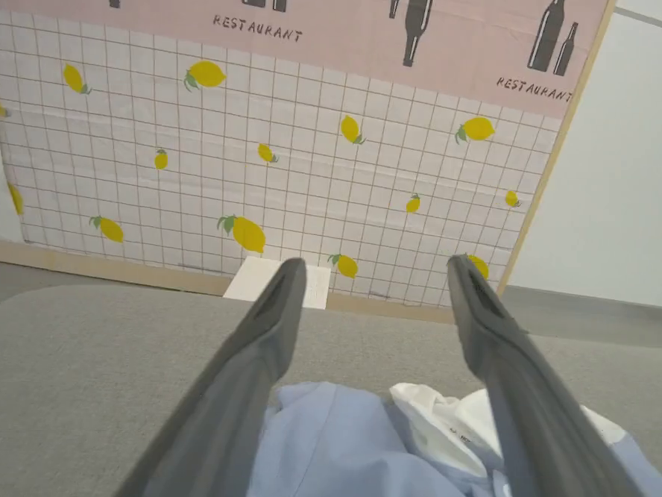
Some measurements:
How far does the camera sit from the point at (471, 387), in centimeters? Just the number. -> 34.9
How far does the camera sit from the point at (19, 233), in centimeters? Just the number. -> 96.3
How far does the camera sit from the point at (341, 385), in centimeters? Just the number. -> 33.3
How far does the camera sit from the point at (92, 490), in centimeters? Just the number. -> 23.6
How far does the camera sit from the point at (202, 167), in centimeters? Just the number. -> 85.8
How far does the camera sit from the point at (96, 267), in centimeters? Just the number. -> 100.0
